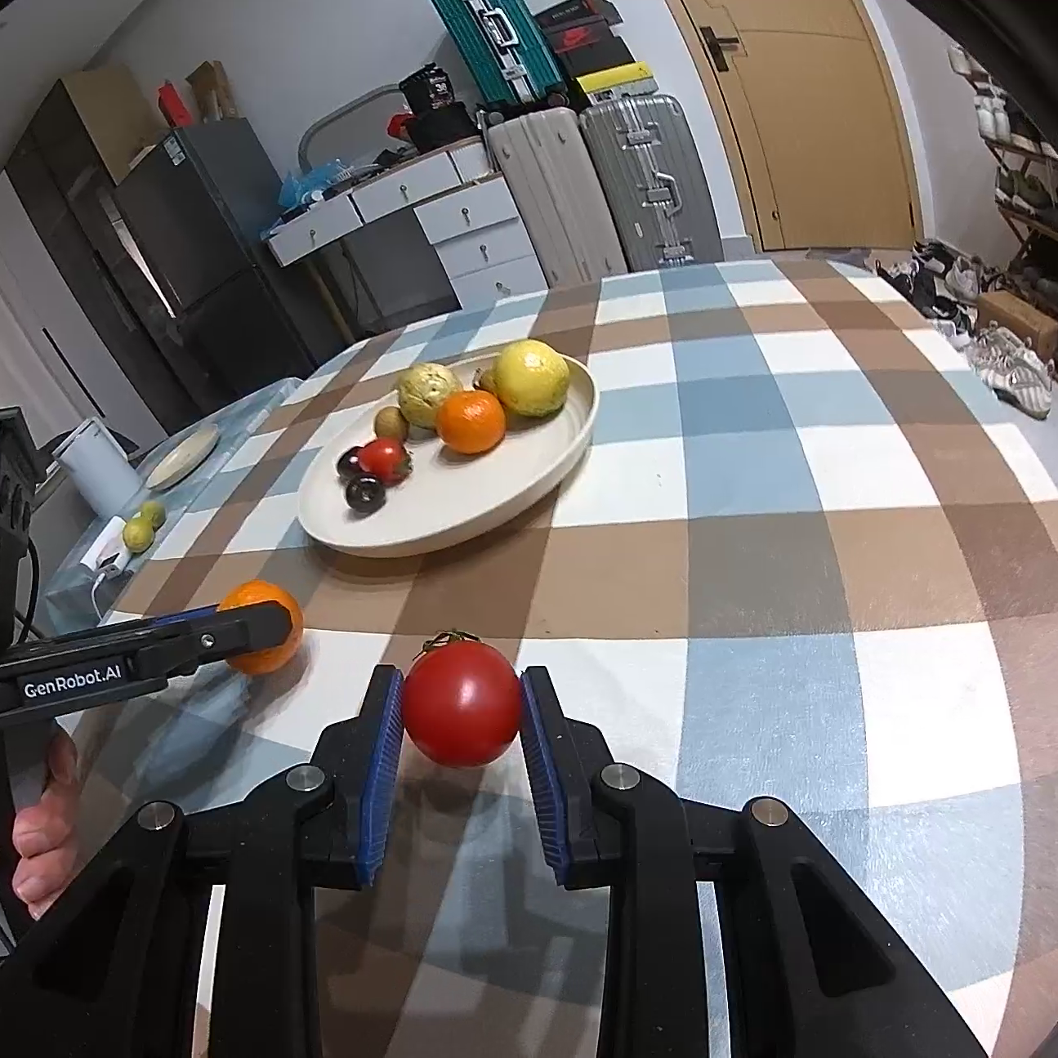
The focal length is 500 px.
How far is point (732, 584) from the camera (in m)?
0.203
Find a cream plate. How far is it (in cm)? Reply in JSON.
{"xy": [188, 454], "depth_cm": 104.1}
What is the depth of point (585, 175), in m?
1.484
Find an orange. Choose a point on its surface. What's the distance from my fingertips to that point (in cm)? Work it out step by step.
Where the fingertips would meet: at (462, 699), depth ~ 12.9 cm
Orange: at (469, 421), depth ~ 32.9 cm
Forward = object depth - fingertip depth = 32.9 - 12.9 = 20.0 cm
Right of the fingertips ~ 0.6 cm
Down from the fingertips ~ -13.0 cm
Distance = sqrt(forward**2 + right**2 + down**2) = sqrt(20.0**2 + 0.6**2 + (-13.0)**2) = 23.9 cm
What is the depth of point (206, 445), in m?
1.017
